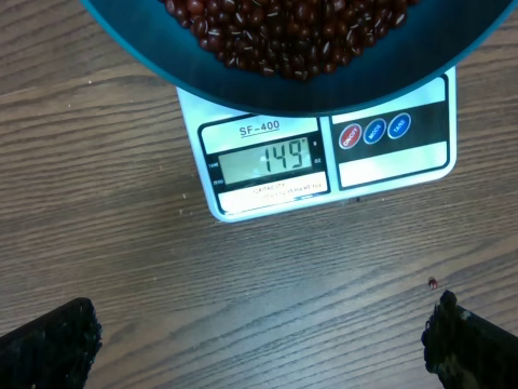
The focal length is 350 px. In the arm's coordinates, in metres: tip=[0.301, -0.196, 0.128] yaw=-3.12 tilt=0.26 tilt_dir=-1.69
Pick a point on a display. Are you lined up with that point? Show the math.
Display: pixel (274, 158)
Going straight down, the gripper lands at: (261, 210)
Gap right in the picture ~ 0.008 m
Gap up in the picture ~ 0.033 m
Picture right, in the arm's axes = (cos(yaw), sin(yaw)) = (cos(-3.12), sin(-3.12)) = (-1.000, -0.022)
Picture up, in the arm's axes = (-sin(yaw), cos(yaw)) = (0.022, -1.000)
Move = gap right * picture right + gap up * picture up = 0.008 * (-1.000, -0.022) + 0.033 * (0.022, -1.000) = (-0.007, -0.033) m
New position = tip + move = (0.301, -0.196) + (-0.007, -0.033) = (0.294, -0.229) m
Length of the move = sqrt((-0.007)**2 + (-0.033)**2) = 0.034 m
Lined up (within 0.02 m)? 0.034 >= 0.02, so no
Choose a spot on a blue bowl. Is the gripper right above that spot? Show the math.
Blue bowl: pixel (449, 25)
Going straight down, the gripper lands at: (261, 210)
Gap right in the picture ~ 0.071 m
Gap up in the picture ~ 0.089 m
Picture right, in the arm's axes = (cos(yaw), sin(yaw)) = (cos(-3.12), sin(-3.12)) = (-1.000, -0.022)
Picture up, in the arm's axes = (-sin(yaw), cos(yaw)) = (0.022, -1.000)
Move = gap right * picture right + gap up * picture up = 0.071 * (-1.000, -0.022) + 0.089 * (0.022, -1.000) = (-0.069, -0.091) m
New position = tip + move = (0.301, -0.196) + (-0.069, -0.091) = (0.232, -0.287) m
Length of the move = sqrt((-0.069)**2 + (-0.091)**2) = 0.114 m
Lined up (within 0.02 m)? 0.114 >= 0.02, so no
